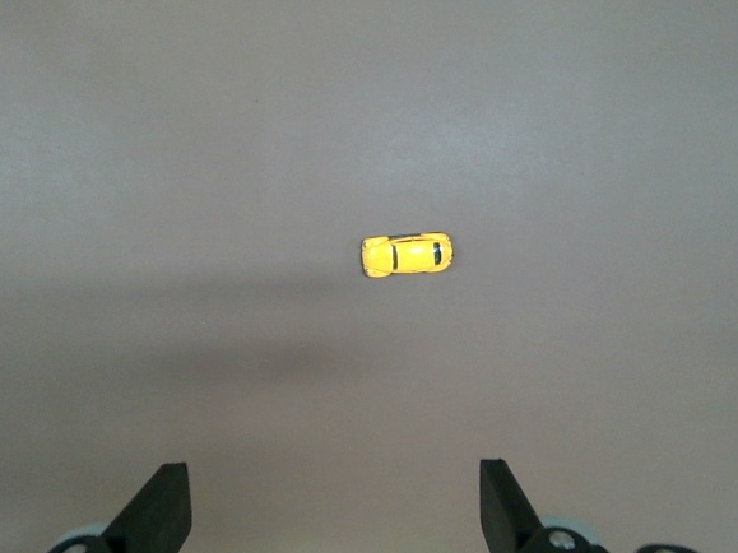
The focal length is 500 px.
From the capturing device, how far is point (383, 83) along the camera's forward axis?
575mm

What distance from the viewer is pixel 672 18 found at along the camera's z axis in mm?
561

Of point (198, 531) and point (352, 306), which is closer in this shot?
point (352, 306)

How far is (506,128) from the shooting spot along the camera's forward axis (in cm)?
58.1

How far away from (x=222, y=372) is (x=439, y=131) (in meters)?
0.399

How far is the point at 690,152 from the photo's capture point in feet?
1.904

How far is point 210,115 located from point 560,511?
672mm

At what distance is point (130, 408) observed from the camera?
632 mm

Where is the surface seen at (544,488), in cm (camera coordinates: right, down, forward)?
(23.2, 28.0, 64.0)

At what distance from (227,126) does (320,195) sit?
0.135 metres

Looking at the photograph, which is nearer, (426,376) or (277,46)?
(277,46)

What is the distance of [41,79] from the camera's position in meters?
0.579

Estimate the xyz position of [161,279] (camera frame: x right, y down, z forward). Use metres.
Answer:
(-0.257, 0.004, 0.610)

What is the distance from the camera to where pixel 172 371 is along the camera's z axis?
0.625m

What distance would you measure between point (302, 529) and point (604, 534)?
1.333ft

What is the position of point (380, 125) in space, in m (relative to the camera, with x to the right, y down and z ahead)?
(0.013, -0.177, 0.582)

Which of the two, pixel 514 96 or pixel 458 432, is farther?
pixel 458 432

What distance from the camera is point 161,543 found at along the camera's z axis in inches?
5.03

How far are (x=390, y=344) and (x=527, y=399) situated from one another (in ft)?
0.619

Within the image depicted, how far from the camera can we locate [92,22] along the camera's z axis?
57.0cm

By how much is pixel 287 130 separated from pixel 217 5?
0.521 ft
